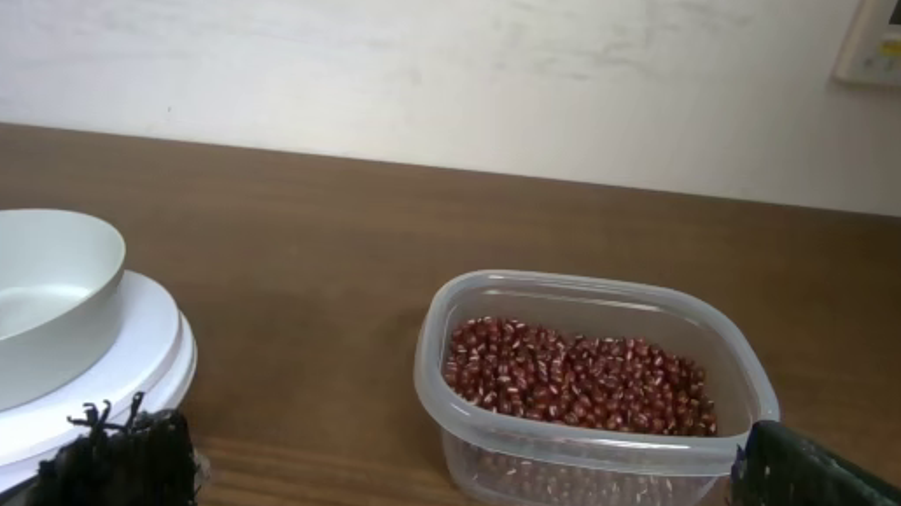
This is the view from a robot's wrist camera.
sideways offset the bowl seen at column 20, row 267 vs gripper
Give it in inches. Answer in a sentence.
Seen from the wrist camera, the bowl seen at column 20, row 267 is offset from the fingertips by 9.8 in to the left.

Along the gripper's pointing direction, would the bowl seen at column 20, row 267 lie beyond a 4.9 in advance? Write 1 for yes and 0 for no.
1

